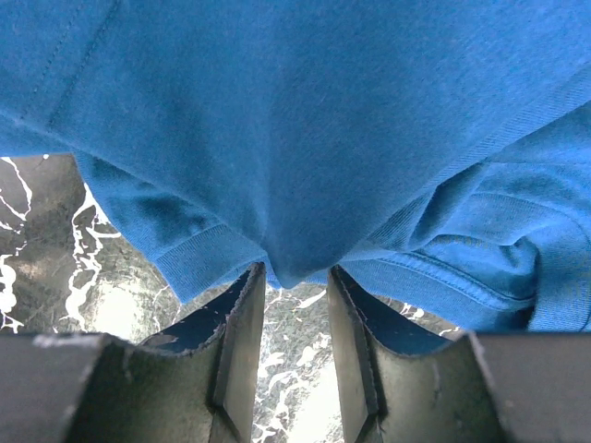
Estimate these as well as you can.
Q: What's the z-distance of point x=460, y=317 from the camera?
[a] 0.090 m [b] 0.185 m
A: b
Q: What's the z-distance of point x=254, y=415 from the camera?
[a] 0.219 m [b] 0.376 m [c] 0.075 m [d] 0.128 m
A: a
Q: What's the z-distance of point x=27, y=166 from the camera?
[a] 0.093 m [b] 0.153 m
A: b
Q: What's the z-distance of the shirt seen at x=295, y=121 from the camera?
[a] 0.046 m [b] 0.086 m [c] 0.025 m
A: b
Q: What's the z-distance of point x=400, y=283 from the camera?
[a] 0.272 m [b] 0.177 m [c] 0.417 m
A: b
Q: What's the z-distance of point x=184, y=204 from the camera?
[a] 0.148 m [b] 0.224 m
A: a
